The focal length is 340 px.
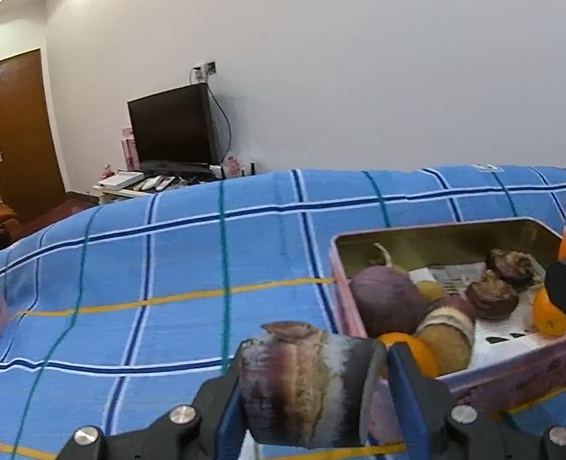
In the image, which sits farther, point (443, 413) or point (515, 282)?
point (515, 282)

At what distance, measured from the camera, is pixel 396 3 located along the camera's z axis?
3.371 feet

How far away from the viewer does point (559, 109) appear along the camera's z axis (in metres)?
0.821

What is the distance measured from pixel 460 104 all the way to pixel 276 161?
91.2 cm

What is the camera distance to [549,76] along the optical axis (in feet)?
2.622

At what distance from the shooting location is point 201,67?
66.09 inches

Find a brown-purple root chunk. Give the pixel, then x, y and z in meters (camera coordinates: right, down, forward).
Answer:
[306,396], at (0.006, 0.045, 0.083)

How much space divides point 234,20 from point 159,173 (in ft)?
3.371

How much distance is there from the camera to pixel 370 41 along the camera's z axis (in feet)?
3.796

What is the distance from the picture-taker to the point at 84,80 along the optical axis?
2.597 meters

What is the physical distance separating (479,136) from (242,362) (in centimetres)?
126.5

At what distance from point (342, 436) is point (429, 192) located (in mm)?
297

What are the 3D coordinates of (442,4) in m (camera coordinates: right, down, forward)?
(0.535, -0.842, 0.929)

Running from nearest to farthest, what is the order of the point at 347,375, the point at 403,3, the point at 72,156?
the point at 347,375, the point at 403,3, the point at 72,156

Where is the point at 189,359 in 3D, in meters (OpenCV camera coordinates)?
(-0.067, 0.088, 0.218)

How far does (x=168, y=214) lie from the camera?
33.5 centimetres

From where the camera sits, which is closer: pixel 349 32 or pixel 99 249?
pixel 99 249

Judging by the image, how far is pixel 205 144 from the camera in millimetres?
1711
